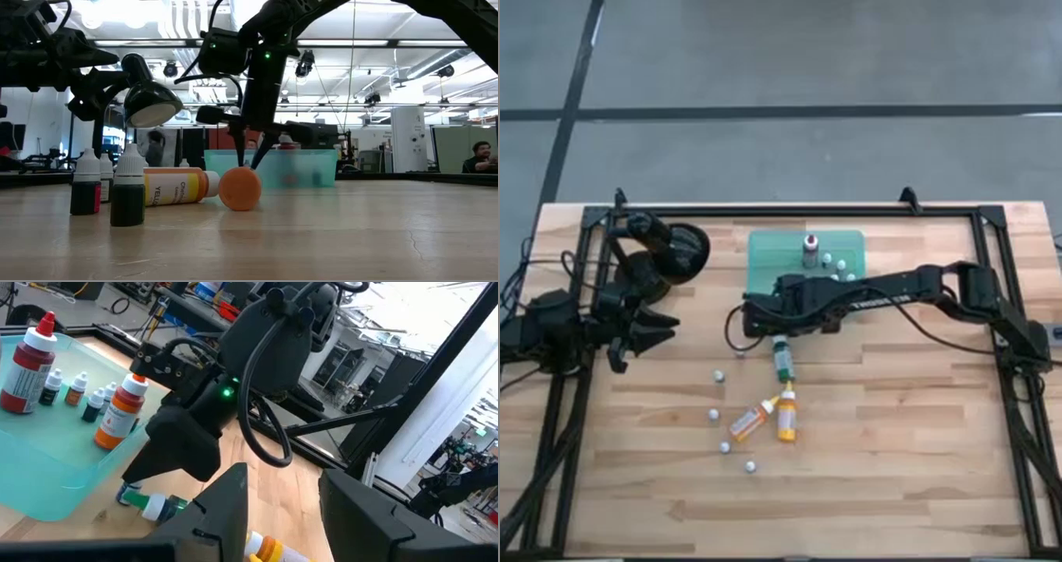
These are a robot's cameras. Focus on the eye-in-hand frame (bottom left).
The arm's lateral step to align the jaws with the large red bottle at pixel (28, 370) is 0.27 m left.
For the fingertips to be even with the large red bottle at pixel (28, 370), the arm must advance 0.24 m.
